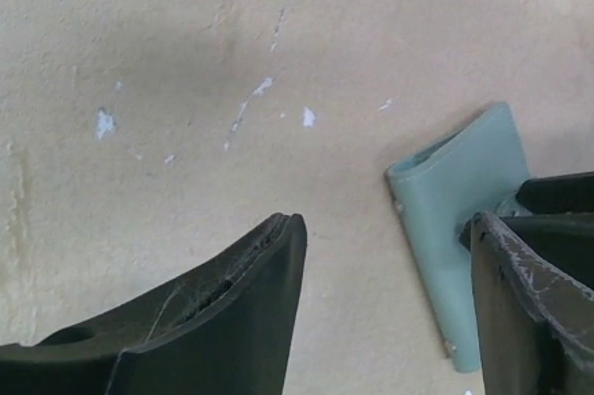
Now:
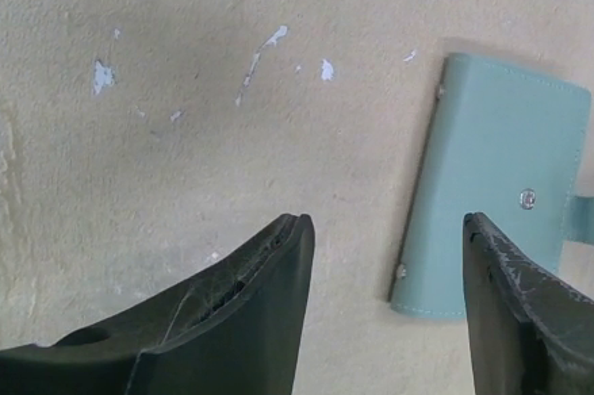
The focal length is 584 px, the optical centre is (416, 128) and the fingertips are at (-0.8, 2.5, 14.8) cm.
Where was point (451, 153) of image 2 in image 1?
[423, 194]
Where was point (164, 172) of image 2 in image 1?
[157, 210]
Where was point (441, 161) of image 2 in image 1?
[415, 202]
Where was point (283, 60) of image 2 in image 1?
[268, 108]
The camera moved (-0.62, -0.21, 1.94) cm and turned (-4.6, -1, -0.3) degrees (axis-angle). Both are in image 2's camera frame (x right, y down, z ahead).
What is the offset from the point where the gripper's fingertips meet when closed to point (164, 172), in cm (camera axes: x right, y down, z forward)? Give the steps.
In image 1: (157, 210)
Lens distortion: small
Corrected for the turn = (157, 210) rotated by (4.6, 1, 0.3) degrees = (171, 161)
Shift in y = 161 - 172 = -11 px
Pixels from centre = 161 - 128 = 33 px
Depth = (focal length · move down - pixels from centre · move ahead) / shift = (584 · (-0.21) - 33 · 1.94) / (-11) = (-122.64 - 64.02) / (-11) = -186.66 / (-11) = 17.0 cm
Right of the camera = (x - centre x) · depth / focal length = (164 - 416) · 17.0 / 584 = -7.3 cm
Down from the camera = (y - centre y) · depth / focal length = (172 - 128) · 17.0 / 584 = 1.3 cm
Offset = (right, down, depth) - fingertips = (-7.3, 1.3, 17.0) - (-0.8, 2.5, 14.8) = (-6.5, -1.2, 2.2) cm
Between the fingers? no
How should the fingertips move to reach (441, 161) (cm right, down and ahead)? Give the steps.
In image 1: (415, 202)
Lens distortion: small
Corrected for the turn = (415, 202) rotated by (4.6, 1, 0.3) degrees = (425, 155)
Shift in x = 425 - 441 = -16 px
Pixels from centre = 425 - 416 = 9 px
Depth = (focal length · move right - pixels from centre · move ahead) / shift = (584 · (-0.62) - 9 · 1.94) / (-16) = (-362.08 - 17.46) / (-16) = -379.54 / (-16) = 23.7 cm
Right of the camera = (x - centre x) · depth / focal length = (441 - 416) · 23.7 / 584 = 1.0 cm
Down from the camera = (y - centre y) · depth / focal length = (161 - 128) · 23.7 / 584 = 1.3 cm
Offset = (right, down, depth) - fingertips = (1.0, 1.3, 23.7) - (-0.8, 2.5, 14.8) = (1.8, -1.2, 8.9) cm
Between the fingers? no
